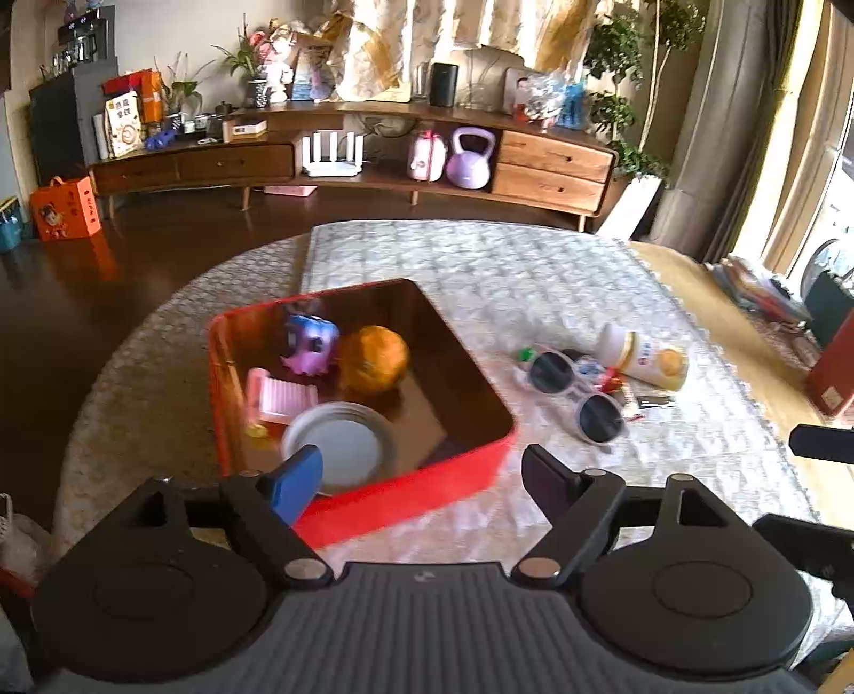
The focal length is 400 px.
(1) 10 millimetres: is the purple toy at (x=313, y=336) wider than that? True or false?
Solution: True.
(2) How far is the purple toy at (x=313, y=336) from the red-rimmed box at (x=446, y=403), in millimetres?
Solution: Looks like 120 millimetres.
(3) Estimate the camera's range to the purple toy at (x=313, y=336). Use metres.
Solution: Looks like 0.295 metres.
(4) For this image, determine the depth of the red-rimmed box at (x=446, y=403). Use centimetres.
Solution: 32.7 centimetres or so.
